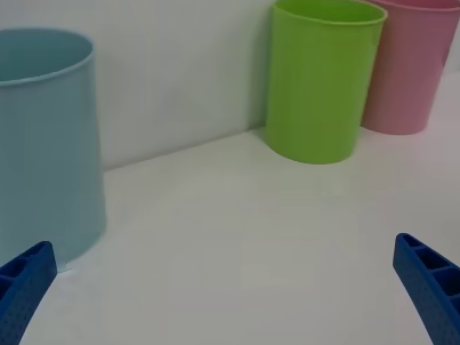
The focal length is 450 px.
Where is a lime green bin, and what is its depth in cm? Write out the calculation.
Pixel: (321, 62)
Edges: (271, 66), (366, 90)
Apparent span = sqrt((366 - 271)^2 + (90 - 66)^2) = 98 px
Actual span: about 14.5 cm
Distance = focal length * actual span / apparent span = 450 * 14.5 / 98 = 66.6 cm
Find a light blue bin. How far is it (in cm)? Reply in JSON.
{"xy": [27, 138], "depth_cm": 40.6}
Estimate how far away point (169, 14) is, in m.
0.61
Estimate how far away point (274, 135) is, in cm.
71.7
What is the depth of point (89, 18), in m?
0.56
